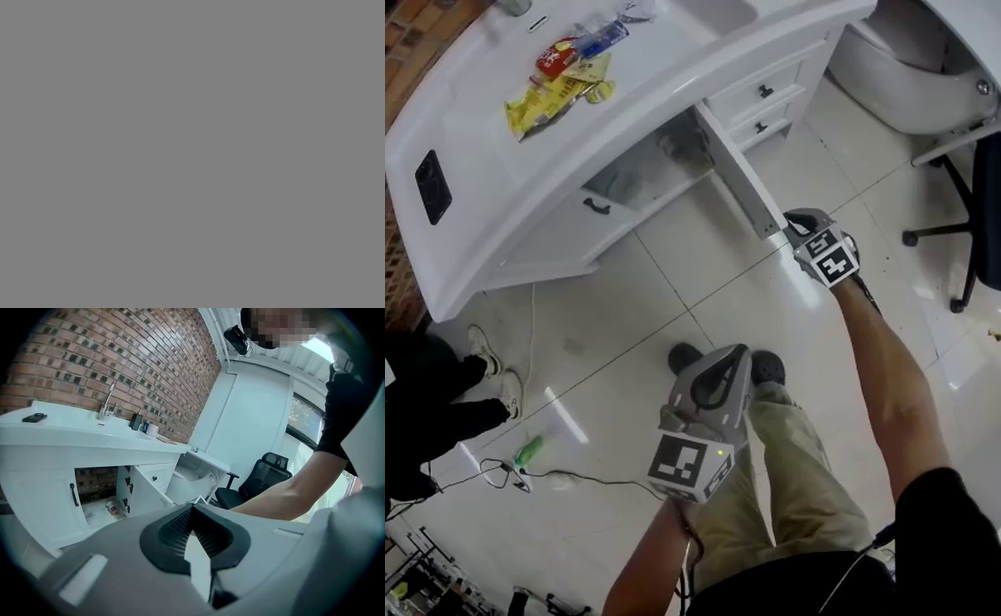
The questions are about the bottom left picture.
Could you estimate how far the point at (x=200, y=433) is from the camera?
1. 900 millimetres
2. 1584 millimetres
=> 2
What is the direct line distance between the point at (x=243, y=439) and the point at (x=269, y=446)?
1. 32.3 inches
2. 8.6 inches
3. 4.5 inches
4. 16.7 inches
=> 4
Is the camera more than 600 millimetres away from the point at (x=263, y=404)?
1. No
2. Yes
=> 2
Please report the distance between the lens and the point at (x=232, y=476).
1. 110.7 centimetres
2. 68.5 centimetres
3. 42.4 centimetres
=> 1
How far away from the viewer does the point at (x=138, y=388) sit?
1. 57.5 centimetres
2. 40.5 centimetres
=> 1
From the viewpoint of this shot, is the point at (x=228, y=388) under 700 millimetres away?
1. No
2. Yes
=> 1
